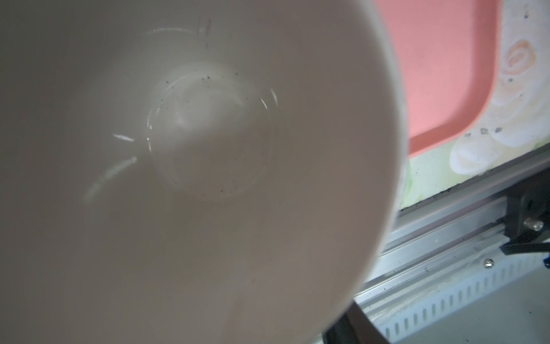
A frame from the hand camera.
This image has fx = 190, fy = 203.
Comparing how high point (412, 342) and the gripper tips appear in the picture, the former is lower.
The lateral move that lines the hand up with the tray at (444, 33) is 11.7 cm to the right.
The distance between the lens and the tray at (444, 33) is 12.6 cm.
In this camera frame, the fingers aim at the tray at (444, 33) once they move up.
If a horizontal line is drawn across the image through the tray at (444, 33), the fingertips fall below it.
